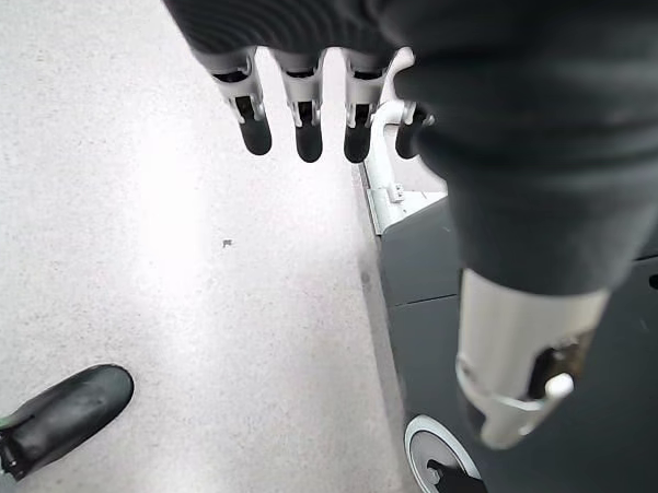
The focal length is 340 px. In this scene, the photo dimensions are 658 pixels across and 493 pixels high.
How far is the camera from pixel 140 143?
528 mm

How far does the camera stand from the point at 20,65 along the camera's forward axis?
1.637 ft

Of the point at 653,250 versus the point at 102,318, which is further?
the point at 102,318

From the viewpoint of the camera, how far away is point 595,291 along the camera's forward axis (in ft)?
0.194

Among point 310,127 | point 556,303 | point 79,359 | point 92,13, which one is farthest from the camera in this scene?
point 92,13

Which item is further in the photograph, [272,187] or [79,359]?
[272,187]

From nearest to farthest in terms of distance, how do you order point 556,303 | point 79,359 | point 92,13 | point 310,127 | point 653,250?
1. point 556,303
2. point 310,127
3. point 653,250
4. point 79,359
5. point 92,13

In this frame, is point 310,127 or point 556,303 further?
point 310,127

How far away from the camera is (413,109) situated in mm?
136

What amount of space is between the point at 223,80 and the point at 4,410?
0.468m

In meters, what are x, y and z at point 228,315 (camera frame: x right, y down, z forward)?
(-0.143, 0.098, 0.486)

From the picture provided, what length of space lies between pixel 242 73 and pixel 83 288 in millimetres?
434

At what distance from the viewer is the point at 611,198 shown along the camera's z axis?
50mm

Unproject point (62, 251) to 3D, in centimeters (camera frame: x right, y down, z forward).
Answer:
(-33.5, 0.8, 44.4)

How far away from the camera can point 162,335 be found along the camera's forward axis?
0.451 meters

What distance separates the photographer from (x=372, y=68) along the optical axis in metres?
0.139

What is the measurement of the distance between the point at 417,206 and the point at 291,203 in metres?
0.246

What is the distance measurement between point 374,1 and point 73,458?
0.519 m

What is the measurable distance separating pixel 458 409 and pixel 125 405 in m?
0.399

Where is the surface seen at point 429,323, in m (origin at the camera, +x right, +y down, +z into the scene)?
(0.136, 0.104, 0.455)

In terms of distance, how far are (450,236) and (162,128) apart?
1.506ft

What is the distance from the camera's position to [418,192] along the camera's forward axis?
2.219 feet

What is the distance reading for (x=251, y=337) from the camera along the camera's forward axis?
0.486m
